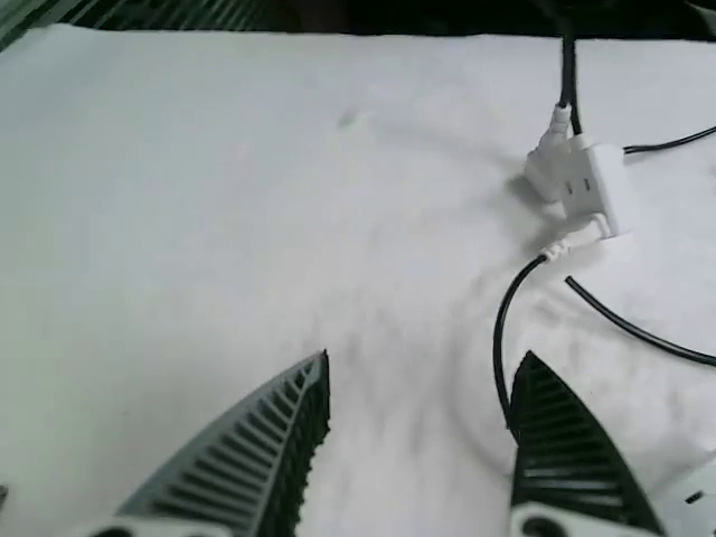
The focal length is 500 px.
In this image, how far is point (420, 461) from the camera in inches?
8.81

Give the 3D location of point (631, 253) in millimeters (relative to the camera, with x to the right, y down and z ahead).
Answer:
(149, -8, 277)

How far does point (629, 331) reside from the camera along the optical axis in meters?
0.25

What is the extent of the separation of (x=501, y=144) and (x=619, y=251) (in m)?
0.11

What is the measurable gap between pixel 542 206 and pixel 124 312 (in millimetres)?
253

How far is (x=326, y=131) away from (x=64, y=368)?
8.94 inches

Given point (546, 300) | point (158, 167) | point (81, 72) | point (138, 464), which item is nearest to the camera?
point (138, 464)

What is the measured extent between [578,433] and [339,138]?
303 millimetres

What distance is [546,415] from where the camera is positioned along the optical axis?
0.328 feet

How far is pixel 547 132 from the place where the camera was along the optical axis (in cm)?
28.5

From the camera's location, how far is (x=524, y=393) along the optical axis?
0.348 ft

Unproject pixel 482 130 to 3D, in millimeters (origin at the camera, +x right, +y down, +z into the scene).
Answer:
(86, -97, 353)

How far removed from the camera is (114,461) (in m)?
0.24

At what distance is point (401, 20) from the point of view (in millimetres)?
677

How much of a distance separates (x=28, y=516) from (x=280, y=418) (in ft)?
0.66

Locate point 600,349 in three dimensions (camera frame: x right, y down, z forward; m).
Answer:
(0.117, 0.039, 0.246)

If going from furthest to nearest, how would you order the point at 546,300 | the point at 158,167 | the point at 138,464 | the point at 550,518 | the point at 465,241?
the point at 158,167 → the point at 465,241 → the point at 546,300 → the point at 138,464 → the point at 550,518

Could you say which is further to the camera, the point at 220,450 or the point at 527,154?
the point at 527,154

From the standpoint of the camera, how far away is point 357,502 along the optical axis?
0.22 metres

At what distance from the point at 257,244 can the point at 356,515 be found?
16.6cm

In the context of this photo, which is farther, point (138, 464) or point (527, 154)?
point (527, 154)

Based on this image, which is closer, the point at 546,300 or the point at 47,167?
the point at 546,300

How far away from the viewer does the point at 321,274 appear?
11.50 inches
